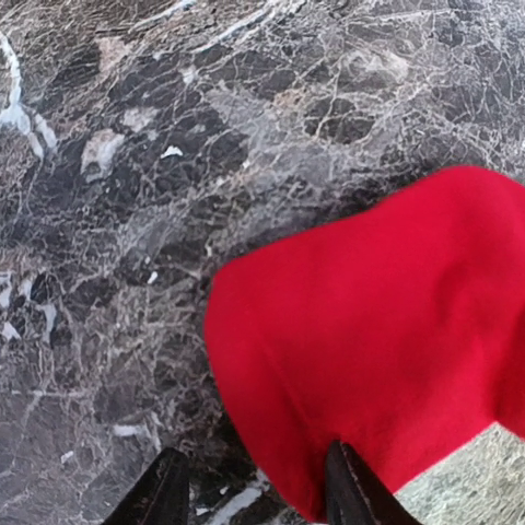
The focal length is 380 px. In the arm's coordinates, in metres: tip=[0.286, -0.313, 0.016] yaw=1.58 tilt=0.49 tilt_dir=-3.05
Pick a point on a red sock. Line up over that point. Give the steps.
Red sock: at (433, 316)
Spot straight below the gripper: (256, 455)
Error right in the picture ≈ 0.048 m
Error up in the picture ≈ 0.037 m
Picture right, in the arm's axes = (cos(yaw), sin(yaw)) = (cos(1.58), sin(1.58)) = (-0.009, 1.000)
Picture up, in the arm's axes = (-sin(yaw), cos(yaw)) = (-1.000, -0.009)
Move = error right × picture right + error up × picture up = 0.048 × (-0.009, 1.000) + 0.037 × (-1.000, -0.009) = (-0.037, 0.048) m
Target = tip + move = (0.286, -0.313) + (-0.037, 0.048) = (0.249, -0.265) m
Distance to move = √((-0.037)² + 0.048²) = 0.061 m
Lined up already (within 0.02 m)? 0.061 ≥ 0.02, so no
